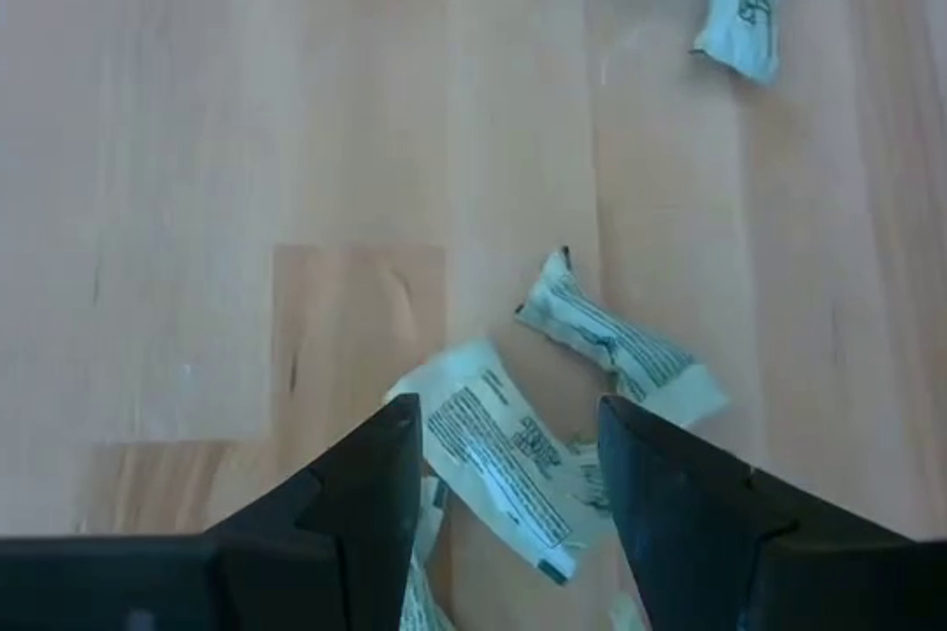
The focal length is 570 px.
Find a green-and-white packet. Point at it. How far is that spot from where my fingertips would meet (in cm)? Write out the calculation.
Where the fingertips would meet: at (513, 420), depth ≈ 11.0 cm
Green-and-white packet: at (660, 377), depth ≈ 14.7 cm
Forward = object depth - fingertip depth = 14.7 - 11.0 = 3.7 cm
Right of the fingertips ≈ 4.2 cm
Down from the fingertips ≈ -0.4 cm
Distance = √(forward² + right² + down²) = √(3.7² + 4.2² + (-0.4)²) = 5.6 cm
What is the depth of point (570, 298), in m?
0.150
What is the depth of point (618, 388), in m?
0.150
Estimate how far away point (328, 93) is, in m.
0.150
